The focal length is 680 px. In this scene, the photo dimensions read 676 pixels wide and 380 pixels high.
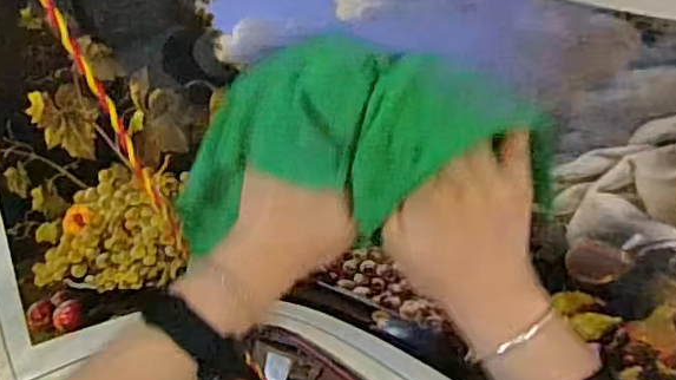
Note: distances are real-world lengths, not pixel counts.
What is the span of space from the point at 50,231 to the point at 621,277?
438 mm

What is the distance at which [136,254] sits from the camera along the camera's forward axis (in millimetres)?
592

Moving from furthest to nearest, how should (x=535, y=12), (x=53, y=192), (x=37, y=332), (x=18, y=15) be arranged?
(x=37, y=332) > (x=53, y=192) > (x=18, y=15) > (x=535, y=12)

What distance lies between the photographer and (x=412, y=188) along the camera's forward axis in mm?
433

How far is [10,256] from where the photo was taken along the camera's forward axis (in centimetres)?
53.2

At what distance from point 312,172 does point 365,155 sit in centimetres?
3.9

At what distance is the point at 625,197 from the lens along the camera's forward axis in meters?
0.485

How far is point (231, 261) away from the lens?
44.7 centimetres

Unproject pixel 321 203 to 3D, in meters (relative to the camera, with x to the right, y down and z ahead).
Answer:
(-0.013, 0.009, 0.453)

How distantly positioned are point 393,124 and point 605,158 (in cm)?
14.1

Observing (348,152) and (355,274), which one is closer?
(348,152)

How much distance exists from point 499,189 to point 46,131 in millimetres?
312

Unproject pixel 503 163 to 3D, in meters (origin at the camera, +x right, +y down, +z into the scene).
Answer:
(0.096, -0.016, 0.438)

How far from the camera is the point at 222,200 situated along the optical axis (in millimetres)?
512

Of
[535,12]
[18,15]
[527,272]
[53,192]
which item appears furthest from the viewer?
[53,192]

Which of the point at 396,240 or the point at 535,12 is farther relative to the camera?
the point at 396,240

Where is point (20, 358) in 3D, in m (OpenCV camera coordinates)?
(-0.289, 0.155, 0.581)

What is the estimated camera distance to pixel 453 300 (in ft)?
1.463

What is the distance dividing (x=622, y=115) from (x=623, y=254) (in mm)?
139

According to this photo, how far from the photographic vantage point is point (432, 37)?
15.06 inches

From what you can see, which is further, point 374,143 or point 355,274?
point 355,274

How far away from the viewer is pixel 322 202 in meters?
0.453

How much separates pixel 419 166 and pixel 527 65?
8.1 centimetres
